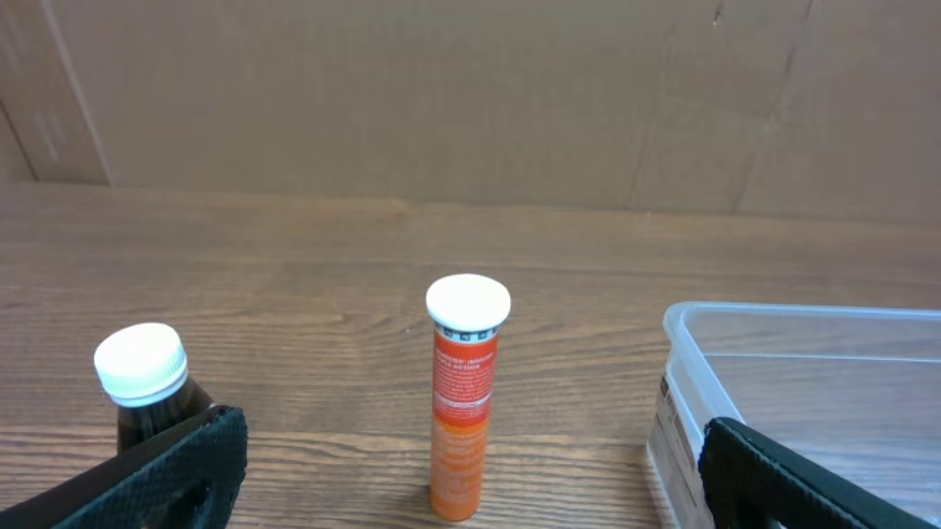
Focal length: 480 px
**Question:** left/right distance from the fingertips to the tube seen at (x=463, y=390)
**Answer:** 3 mm to the left, approximately.

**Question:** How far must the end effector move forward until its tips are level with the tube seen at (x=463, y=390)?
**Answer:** Approx. 84 mm.

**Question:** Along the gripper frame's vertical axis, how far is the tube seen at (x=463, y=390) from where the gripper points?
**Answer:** Move the gripper 61 mm down.

